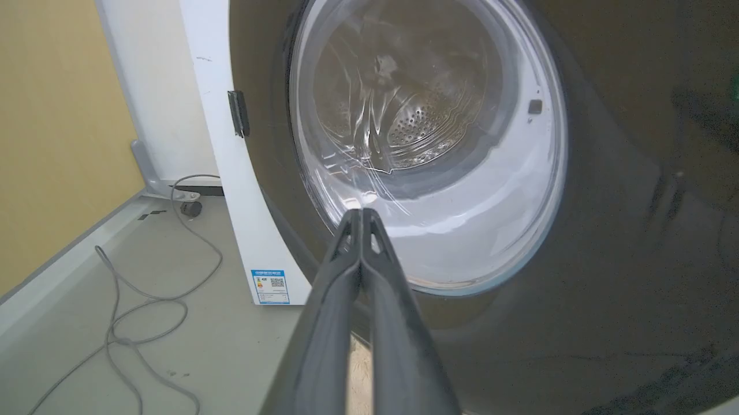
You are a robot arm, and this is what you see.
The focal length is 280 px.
Of the surface at 87,61 and the surface at 134,119, the camera is farther from the surface at 134,119.
From the viewpoint of this photo, the surface at 179,152 is 39.4 inches away.
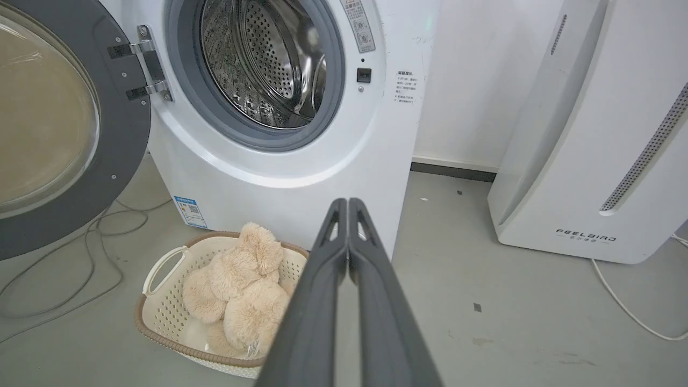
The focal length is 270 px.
Of the surface at 623,97 and the surface at 532,101, the camera is farther from the surface at 532,101.
From the viewpoint of this photo, the surface at 205,149 is 23.5 inches away.
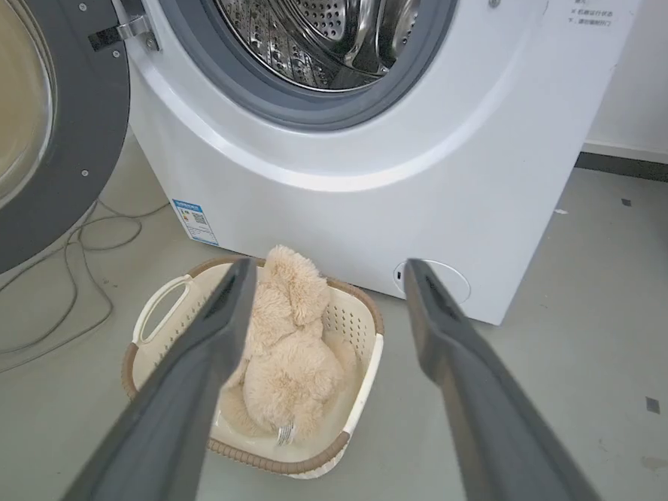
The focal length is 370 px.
Of the surface at 147,419 and the surface at 440,83, the camera is farther from the surface at 440,83.
From the viewpoint of this photo, the surface at 258,248 is 26.8 inches away.
